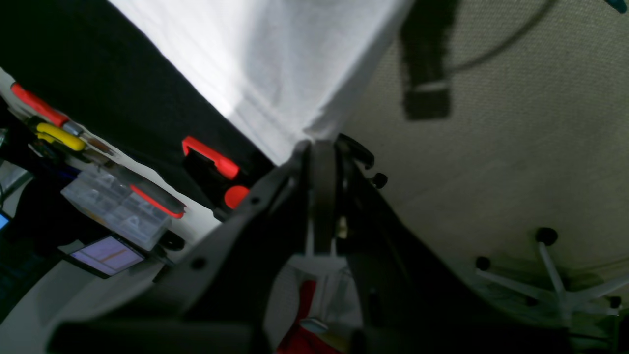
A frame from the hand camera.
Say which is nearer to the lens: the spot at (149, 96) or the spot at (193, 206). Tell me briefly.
The spot at (149, 96) is closer to the camera.
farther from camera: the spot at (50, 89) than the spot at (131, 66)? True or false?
True.
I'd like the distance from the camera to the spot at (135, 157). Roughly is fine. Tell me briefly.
It's roughly 343 millimetres from the lens.
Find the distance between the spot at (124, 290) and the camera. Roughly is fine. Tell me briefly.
It's about 1444 millimetres away.
